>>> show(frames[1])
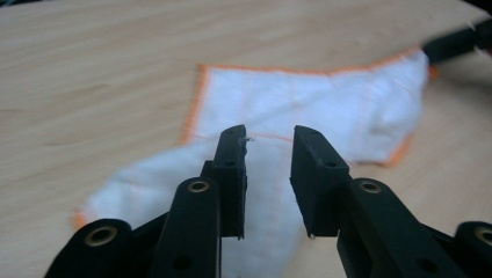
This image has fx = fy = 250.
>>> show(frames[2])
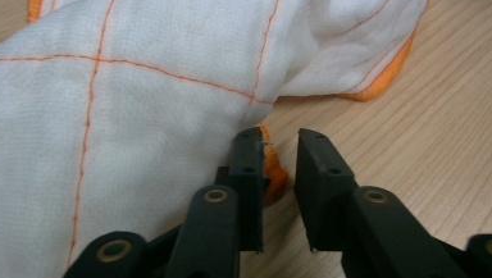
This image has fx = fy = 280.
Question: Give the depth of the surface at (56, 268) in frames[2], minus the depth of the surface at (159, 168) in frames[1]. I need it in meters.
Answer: -0.111

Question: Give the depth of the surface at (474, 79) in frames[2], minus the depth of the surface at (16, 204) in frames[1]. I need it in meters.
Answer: -0.030

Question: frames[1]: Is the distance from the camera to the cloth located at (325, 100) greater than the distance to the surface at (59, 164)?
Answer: yes

